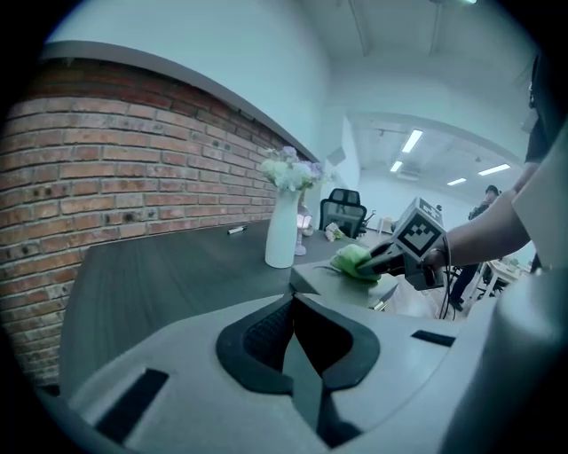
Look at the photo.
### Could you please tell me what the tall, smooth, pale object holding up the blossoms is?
It is a vase.

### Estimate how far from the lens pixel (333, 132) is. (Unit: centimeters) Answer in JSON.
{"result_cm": 127.9}

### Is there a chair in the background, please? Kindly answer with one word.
Yes

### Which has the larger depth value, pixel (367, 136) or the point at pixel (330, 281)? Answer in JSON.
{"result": "pixel (367, 136)"}

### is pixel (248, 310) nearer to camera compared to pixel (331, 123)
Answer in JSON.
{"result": true}

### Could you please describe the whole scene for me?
A dark tabletop stands beside a brick wall in a bright indoor room, with flowers and a few small items on it. On the right, an arm reaches in with a device carrying a black-and-white square marker, next to something green. The jaws of a gripper are visible in the foreground, and an office chair can be seen in the background.

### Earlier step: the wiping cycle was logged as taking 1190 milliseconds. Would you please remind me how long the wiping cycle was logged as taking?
The wiping cycle was logged as taking 1190 milliseconds.

